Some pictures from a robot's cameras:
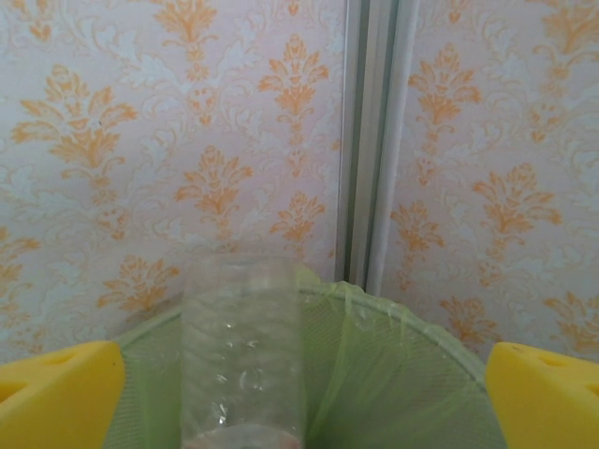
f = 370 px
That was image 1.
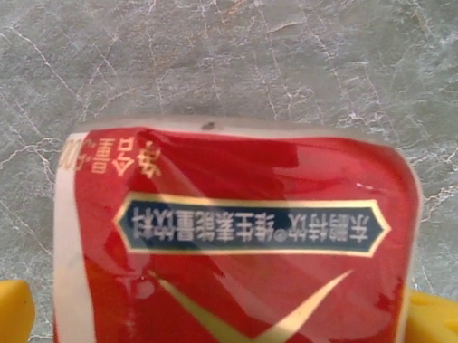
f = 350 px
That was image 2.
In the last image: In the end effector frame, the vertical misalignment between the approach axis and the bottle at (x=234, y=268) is 3.8 centimeters up.
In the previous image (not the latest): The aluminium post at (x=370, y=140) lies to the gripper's right.
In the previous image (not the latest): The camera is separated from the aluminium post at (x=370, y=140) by 29.5 centimeters.
